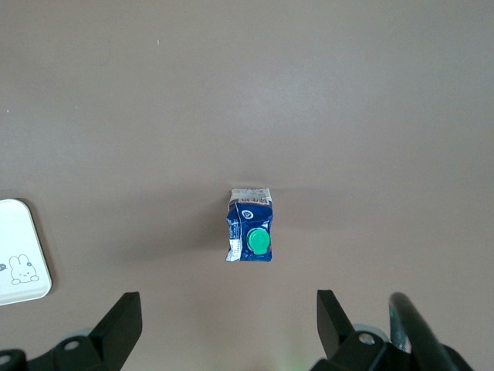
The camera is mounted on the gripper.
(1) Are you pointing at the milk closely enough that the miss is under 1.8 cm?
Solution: No
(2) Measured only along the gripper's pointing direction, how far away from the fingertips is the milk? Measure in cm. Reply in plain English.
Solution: 24.9 cm forward.
